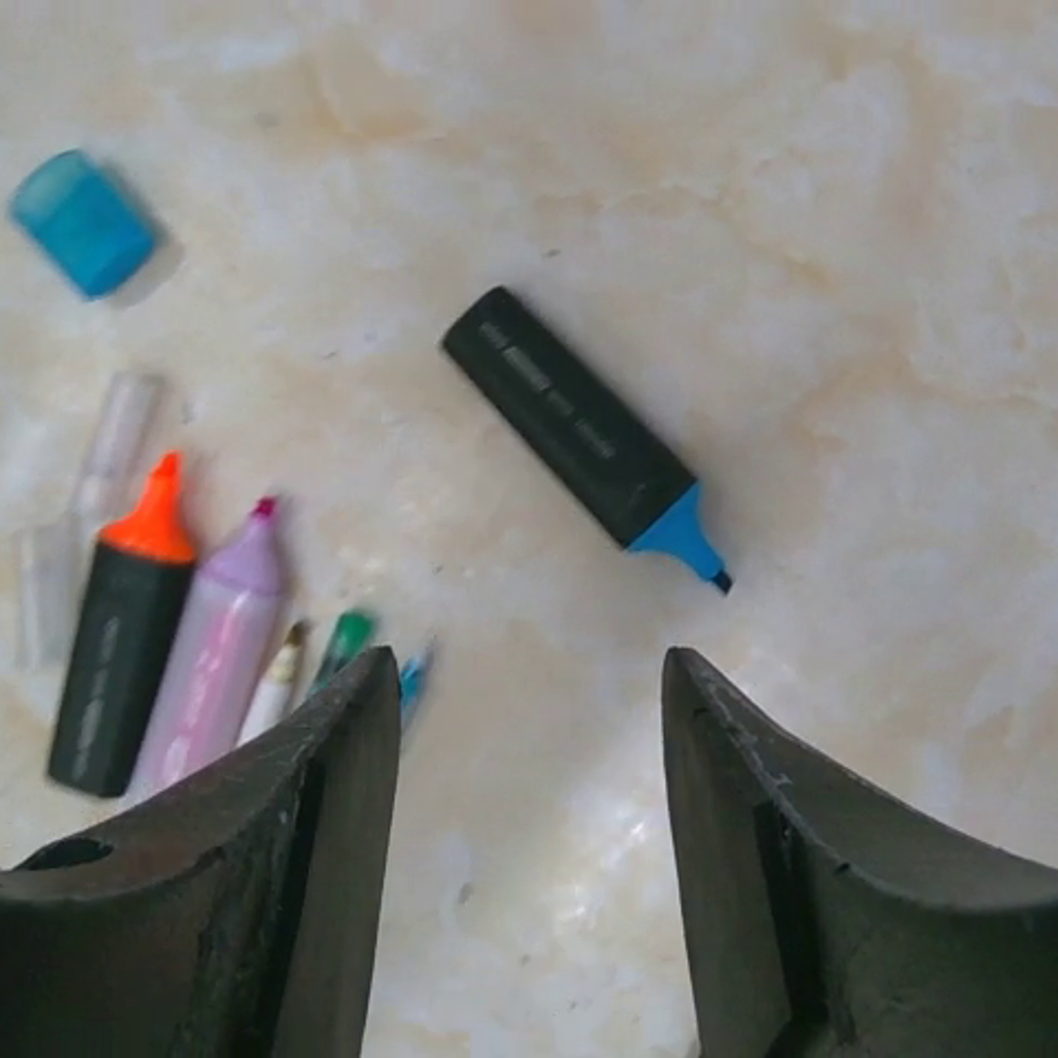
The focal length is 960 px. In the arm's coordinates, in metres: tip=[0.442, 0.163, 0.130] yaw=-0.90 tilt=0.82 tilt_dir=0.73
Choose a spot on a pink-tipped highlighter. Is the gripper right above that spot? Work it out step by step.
Pink-tipped highlighter: pixel (236, 600)
Where the gripper would land: (563, 590)
Error right in the image ≈ -0.088 m
Error up in the image ≈ -0.003 m
Image right, in the arm's axes = (cos(yaw), sin(yaw)) = (cos(-0.90), sin(-0.90)) = (0.622, -0.783)
Image up, in the arm's axes = (-sin(yaw), cos(yaw)) = (0.783, 0.622)
Move = error right · image right + error up · image up = -0.088 · (0.622, -0.783) + (-0.003) · (0.783, 0.622) = (-0.057, 0.067) m
Goal = tip + move = (0.442, 0.163) + (-0.057, 0.067) = (0.385, 0.230) m
Length of the move = √((-0.057)² + 0.067²) = 0.088 m
Lined up (within 0.02 m)? 0.088 ≥ 0.02, so no
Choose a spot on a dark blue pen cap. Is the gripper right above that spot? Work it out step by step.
Dark blue pen cap: pixel (80, 214)
Where the gripper would land: (563, 590)
Error right in the image ≈ -0.129 m
Error up in the image ≈ 0.100 m
Image right, in the arm's axes = (cos(yaw), sin(yaw)) = (cos(-0.90), sin(-0.90)) = (0.622, -0.783)
Image up, in the arm's axes = (-sin(yaw), cos(yaw)) = (0.783, 0.622)
Move = error right · image right + error up · image up = -0.129 · (0.622, -0.783) + 0.100 · (0.783, 0.622) = (-0.002, 0.163) m
Goal = tip + move = (0.442, 0.163) + (-0.002, 0.163) = (0.440, 0.326) m
Length of the move = √((-0.002)² + 0.163²) = 0.163 m
Lined up (within 0.02 m)? 0.163 ≥ 0.02, so no
